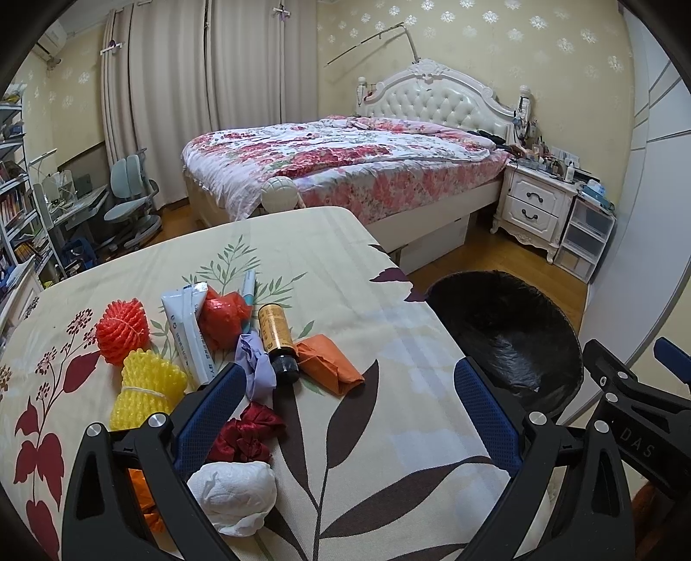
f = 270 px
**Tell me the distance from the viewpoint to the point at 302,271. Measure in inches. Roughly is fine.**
The camera is 12 inches from the point at 302,271.

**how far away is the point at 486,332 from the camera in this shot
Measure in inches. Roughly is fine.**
17 inches or so.

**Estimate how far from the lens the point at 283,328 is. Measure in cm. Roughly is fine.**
Estimated at 20 centimetres.

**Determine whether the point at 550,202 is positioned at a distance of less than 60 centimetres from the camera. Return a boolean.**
false

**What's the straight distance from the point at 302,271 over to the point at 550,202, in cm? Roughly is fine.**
Looks like 175 centimetres.

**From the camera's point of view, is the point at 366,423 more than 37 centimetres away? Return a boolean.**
false

